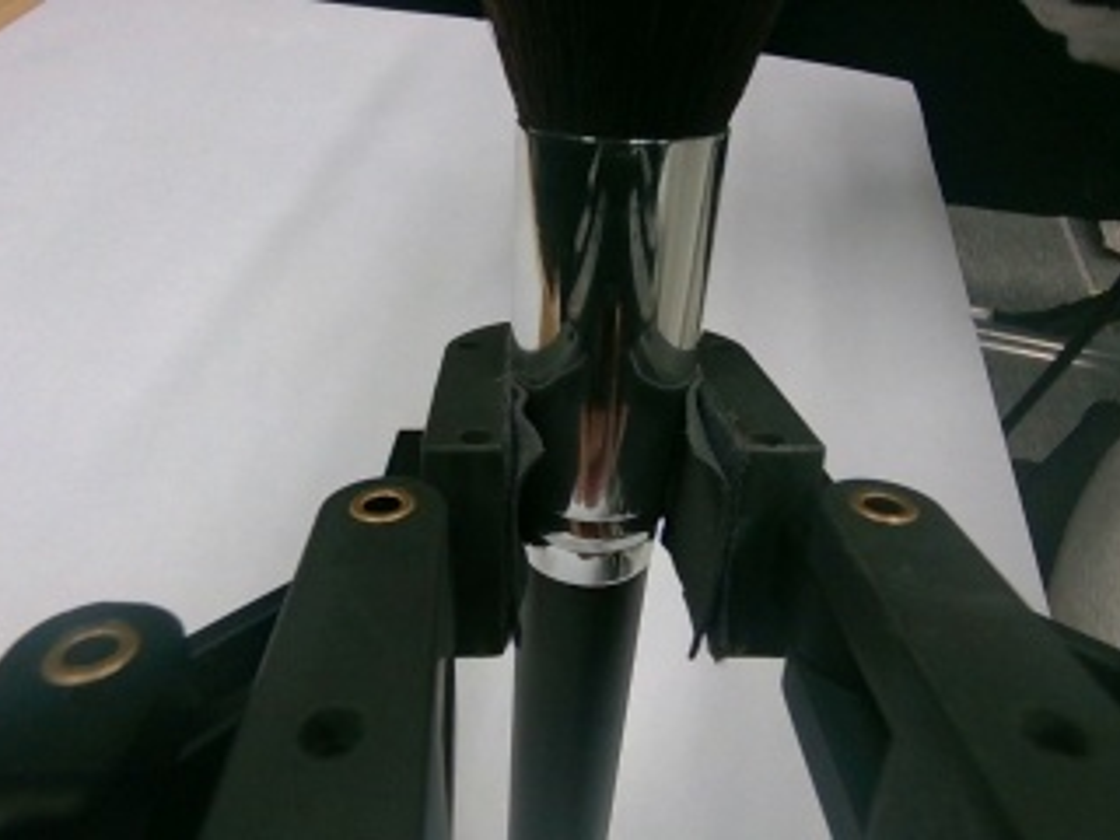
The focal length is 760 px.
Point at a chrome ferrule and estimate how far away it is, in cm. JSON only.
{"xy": [621, 201], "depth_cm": 7.6}
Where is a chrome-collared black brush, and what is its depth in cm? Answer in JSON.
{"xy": [624, 68], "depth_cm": 6.9}
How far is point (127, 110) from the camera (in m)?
0.372
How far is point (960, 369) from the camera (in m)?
0.276
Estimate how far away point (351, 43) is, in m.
0.431
